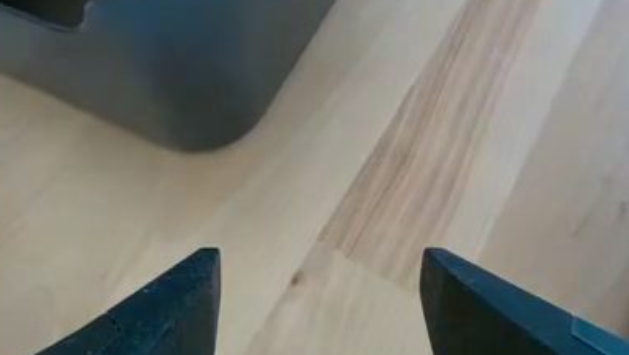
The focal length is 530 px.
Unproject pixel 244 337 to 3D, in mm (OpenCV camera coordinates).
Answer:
(-22, 51, 166)

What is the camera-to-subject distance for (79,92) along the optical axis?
189 mm

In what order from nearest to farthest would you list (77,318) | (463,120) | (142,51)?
(142,51)
(77,318)
(463,120)

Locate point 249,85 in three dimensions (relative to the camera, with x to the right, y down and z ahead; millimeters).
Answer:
(-22, -31, 177)

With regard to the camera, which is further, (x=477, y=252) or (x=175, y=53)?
(x=477, y=252)

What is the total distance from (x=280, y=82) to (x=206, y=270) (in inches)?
4.86

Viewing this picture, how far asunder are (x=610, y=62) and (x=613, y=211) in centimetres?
6.2

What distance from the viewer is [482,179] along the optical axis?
18.8 centimetres

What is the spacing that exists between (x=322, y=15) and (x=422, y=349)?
133 mm

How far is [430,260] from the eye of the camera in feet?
0.340

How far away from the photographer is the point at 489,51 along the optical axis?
0.697ft

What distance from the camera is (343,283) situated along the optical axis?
17.2 centimetres

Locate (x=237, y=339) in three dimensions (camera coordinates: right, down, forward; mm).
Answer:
(-25, 51, 166)

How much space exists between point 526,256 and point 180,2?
13.1 cm

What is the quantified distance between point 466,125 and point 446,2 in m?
0.060

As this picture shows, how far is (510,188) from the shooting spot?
18.6cm

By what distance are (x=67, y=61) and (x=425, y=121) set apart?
126mm

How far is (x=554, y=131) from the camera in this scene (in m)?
0.196

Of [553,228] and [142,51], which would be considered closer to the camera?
[142,51]

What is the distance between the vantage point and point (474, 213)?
0.597ft

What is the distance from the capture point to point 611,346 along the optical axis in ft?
0.227

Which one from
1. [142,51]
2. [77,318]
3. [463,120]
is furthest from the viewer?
[463,120]
